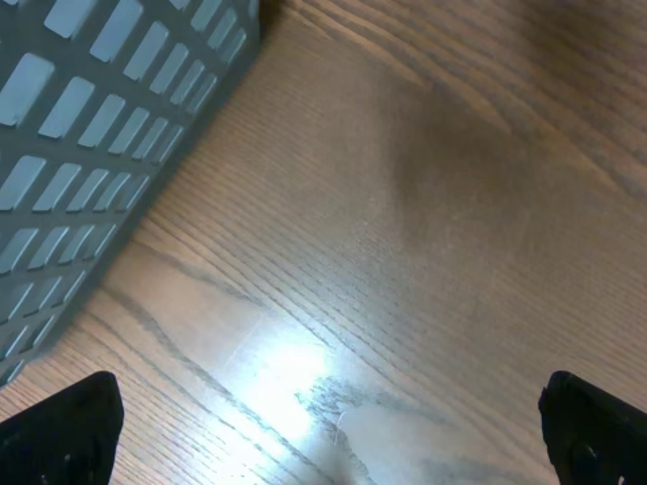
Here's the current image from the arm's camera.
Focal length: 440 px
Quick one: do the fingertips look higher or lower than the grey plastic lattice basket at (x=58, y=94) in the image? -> lower
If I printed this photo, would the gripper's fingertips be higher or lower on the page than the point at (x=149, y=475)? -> higher
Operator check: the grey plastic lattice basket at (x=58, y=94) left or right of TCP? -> left
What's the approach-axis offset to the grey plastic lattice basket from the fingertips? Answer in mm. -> ~98 mm
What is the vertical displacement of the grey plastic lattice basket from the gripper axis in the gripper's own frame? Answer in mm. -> up: 51 mm
